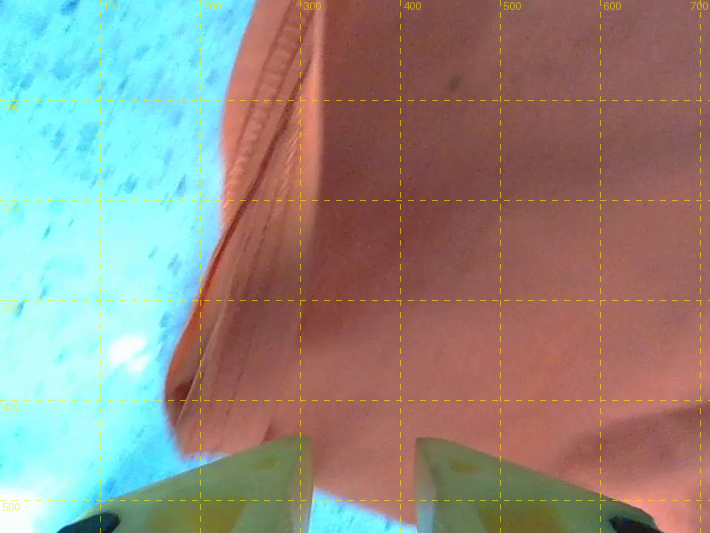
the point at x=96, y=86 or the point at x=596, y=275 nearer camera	The point at x=96, y=86.
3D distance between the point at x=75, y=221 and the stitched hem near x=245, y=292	5.1 cm.
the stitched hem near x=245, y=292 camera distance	13.6 cm.
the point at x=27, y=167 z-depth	13.4 cm.
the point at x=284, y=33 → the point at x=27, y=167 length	7.7 cm.
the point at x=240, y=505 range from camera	6.8 cm.
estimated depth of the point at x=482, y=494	6.8 cm.
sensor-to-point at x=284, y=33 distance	13.3 cm.
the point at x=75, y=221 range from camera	13.9 cm.
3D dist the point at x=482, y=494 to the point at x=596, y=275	10.8 cm.
